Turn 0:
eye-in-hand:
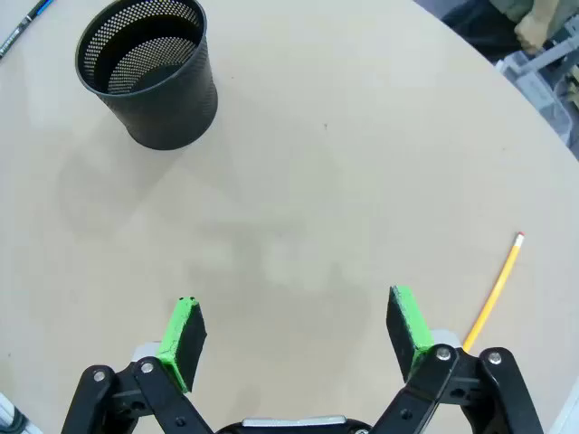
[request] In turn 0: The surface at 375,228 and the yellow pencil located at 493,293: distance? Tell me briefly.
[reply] About 14.2 centimetres apart.
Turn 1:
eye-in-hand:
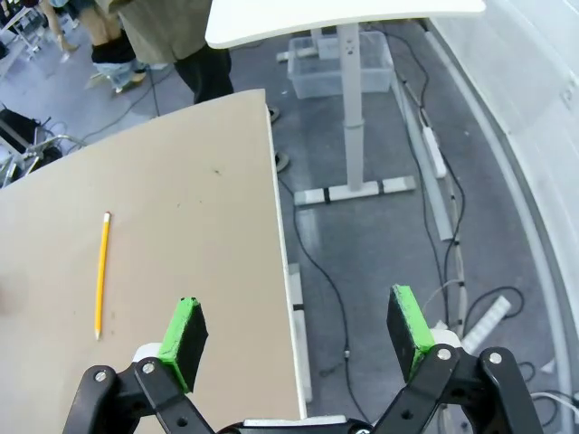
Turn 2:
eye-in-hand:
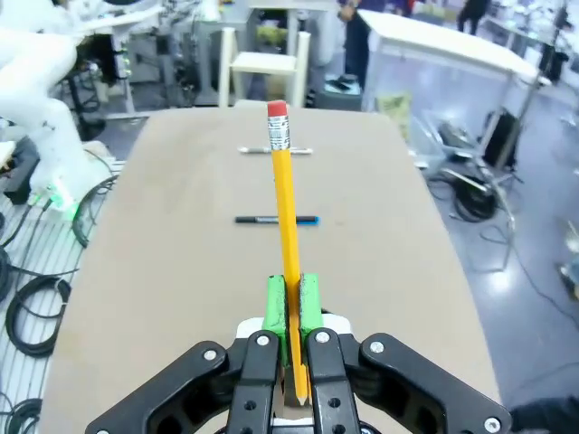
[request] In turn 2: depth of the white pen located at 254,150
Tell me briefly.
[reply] Maybe 62.7 centimetres.
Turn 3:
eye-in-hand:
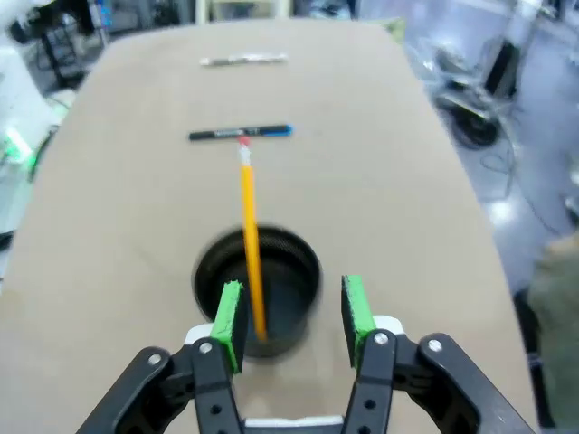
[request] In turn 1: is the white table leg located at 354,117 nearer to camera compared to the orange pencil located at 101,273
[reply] no
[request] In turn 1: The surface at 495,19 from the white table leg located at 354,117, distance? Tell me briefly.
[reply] Approximately 93.2 centimetres.
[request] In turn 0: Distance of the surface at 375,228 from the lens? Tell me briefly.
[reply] About 26.1 centimetres.
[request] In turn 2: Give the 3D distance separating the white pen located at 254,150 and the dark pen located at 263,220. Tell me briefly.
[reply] Straight line: 18.5 centimetres.
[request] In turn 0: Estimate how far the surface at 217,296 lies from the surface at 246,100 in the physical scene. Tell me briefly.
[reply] Roughly 15.7 centimetres.
